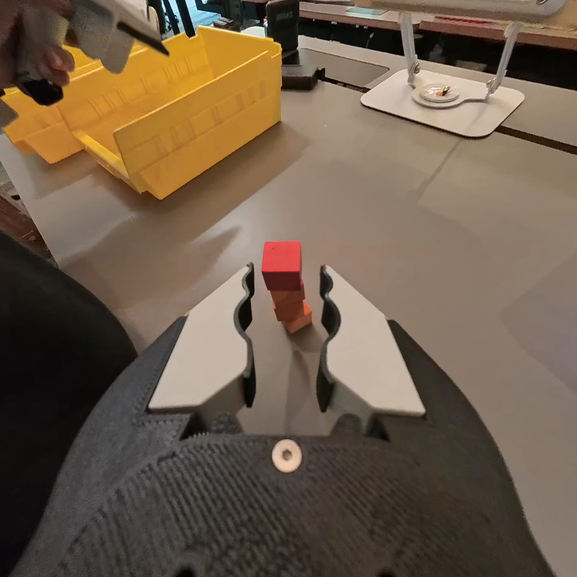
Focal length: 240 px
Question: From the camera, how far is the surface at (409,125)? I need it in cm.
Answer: 39.6

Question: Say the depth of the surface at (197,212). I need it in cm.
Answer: 33.9

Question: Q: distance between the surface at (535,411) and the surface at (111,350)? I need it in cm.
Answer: 34.1

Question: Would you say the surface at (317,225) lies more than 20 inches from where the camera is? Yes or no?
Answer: No

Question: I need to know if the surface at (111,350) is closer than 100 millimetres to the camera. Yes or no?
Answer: No

